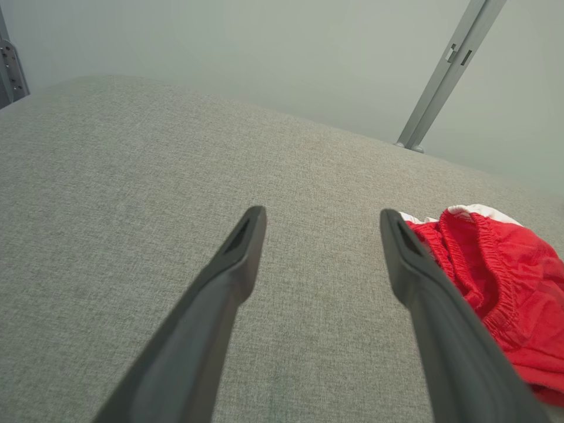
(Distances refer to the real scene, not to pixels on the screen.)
[INFO] distance from the point at (278, 212) to the point at (117, 34): 21.2 in
[INFO] spatial distance the point at (75, 408) to the point at (315, 91): 24.7 in
[INFO] depth offset the point at (315, 91) relative to the point at (75, 408): 19.1 in
[INFO] the point at (117, 34) depth value: 21.5 in
[INFO] estimated depth of the point at (278, 212): 9.9 in
[INFO] viewer distance to the point at (222, 224): 9.0 in
[INFO] Euclidean distance the point at (366, 301) to the point at (222, 224): 4.9 in
[INFO] depth order the point at (444, 151) vs the point at (366, 301) - farther: the point at (444, 151)
